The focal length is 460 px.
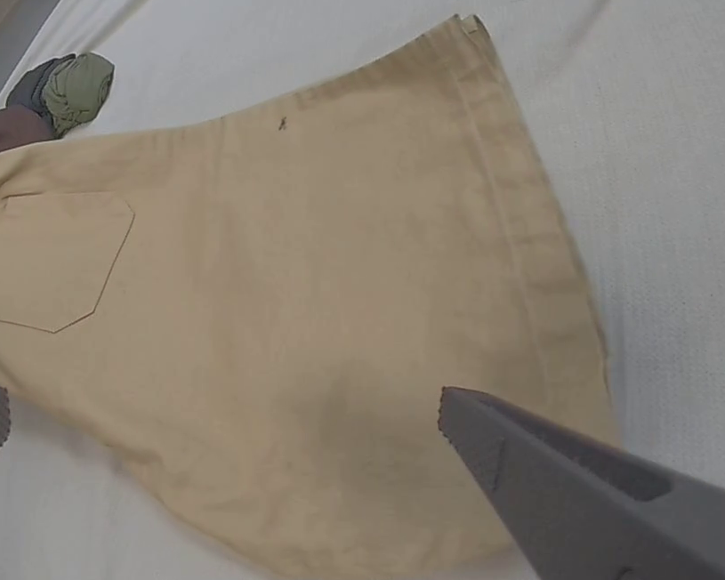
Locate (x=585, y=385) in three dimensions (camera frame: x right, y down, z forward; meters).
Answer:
(0.085, 0.038, 0.180)

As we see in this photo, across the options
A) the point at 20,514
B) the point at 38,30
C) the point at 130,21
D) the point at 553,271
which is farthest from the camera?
the point at 38,30

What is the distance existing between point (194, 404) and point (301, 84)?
224 mm

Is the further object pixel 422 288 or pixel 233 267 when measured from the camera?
pixel 233 267

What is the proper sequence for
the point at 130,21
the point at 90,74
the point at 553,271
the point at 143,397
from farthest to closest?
the point at 130,21
the point at 90,74
the point at 143,397
the point at 553,271

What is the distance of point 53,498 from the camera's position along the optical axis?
27.2 cm

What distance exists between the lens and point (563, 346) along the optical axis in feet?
0.616

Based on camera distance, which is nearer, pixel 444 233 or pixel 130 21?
pixel 444 233

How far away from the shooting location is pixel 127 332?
255 millimetres

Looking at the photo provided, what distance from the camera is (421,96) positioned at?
249 mm

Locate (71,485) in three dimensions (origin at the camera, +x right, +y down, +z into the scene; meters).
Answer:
(-0.183, 0.144, 0.270)

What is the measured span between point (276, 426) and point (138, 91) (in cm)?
39.4

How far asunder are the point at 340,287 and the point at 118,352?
0.137 metres

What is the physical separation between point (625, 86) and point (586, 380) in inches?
5.25

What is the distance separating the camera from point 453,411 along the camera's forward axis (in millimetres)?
109

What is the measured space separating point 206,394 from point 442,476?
0.123 m

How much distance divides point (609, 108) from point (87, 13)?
85.9 centimetres

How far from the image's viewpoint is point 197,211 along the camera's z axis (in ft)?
0.929

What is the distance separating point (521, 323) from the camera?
0.648 feet

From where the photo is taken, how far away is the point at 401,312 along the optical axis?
0.723ft

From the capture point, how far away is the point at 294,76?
1.017 ft

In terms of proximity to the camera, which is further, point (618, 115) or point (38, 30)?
point (38, 30)

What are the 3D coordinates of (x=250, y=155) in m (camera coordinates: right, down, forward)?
(-0.072, -0.088, 0.289)
